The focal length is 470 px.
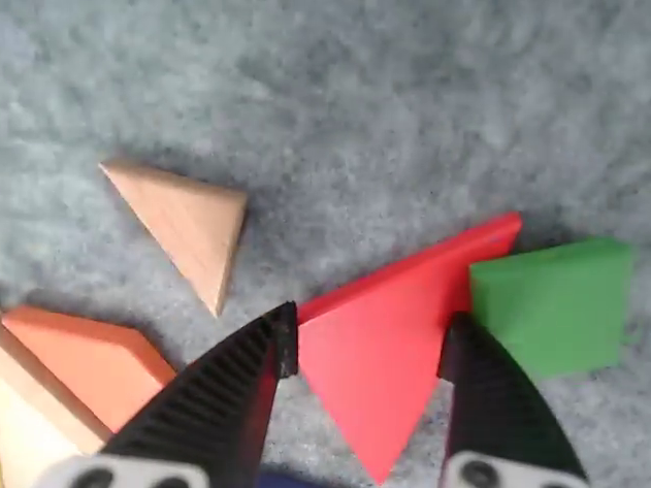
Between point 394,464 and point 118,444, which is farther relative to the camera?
point 394,464

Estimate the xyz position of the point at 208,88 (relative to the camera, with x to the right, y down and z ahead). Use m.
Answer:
(-0.027, -0.036, 0.109)

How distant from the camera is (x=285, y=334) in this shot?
113 millimetres

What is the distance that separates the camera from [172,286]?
0.438ft

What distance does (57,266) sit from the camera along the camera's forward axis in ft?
0.440

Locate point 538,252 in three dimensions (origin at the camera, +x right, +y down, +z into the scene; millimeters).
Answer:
(52, 2, 115)

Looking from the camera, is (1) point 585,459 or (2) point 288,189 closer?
(2) point 288,189

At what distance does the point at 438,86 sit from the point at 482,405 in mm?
68

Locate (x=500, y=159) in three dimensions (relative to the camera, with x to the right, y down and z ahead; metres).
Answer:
(0.041, -0.020, 0.111)

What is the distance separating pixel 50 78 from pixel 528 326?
0.131m

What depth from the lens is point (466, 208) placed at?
0.117 m

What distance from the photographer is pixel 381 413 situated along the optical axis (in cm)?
14.0

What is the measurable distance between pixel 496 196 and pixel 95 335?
115 millimetres

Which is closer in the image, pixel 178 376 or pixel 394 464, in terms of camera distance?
pixel 178 376

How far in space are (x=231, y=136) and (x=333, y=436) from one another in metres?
0.101

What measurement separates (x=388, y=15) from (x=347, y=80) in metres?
0.016

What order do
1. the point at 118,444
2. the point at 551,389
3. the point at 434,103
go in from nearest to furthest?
the point at 118,444 < the point at 434,103 < the point at 551,389

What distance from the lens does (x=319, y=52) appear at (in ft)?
0.339

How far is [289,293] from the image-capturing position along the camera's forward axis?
132 mm

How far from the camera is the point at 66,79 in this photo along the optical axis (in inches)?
4.35

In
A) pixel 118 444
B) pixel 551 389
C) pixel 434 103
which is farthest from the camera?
pixel 551 389

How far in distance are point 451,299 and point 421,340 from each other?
1.5cm

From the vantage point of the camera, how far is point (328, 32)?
0.333 ft
